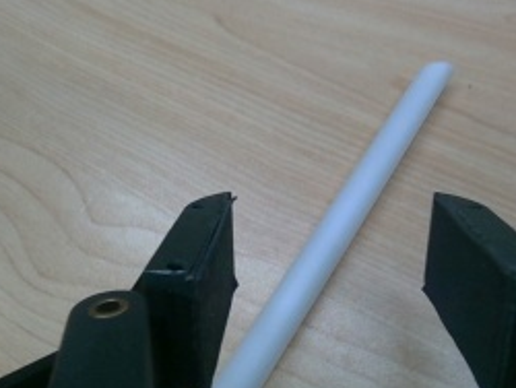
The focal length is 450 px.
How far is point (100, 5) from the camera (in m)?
0.223
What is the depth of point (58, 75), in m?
0.201
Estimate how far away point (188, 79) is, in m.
0.192
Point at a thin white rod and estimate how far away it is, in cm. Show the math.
Position in the image: (333, 240)
Edge pixels: (303, 248), (332, 268)
Size in the image = sqrt((332 - 303)**2 + (268 - 248)**2) = 35 px
True size ~ 1.1 cm
Distance from the camera = focal length * true size / size in the image = 450 * 1.1 / 35 = 14.1 cm
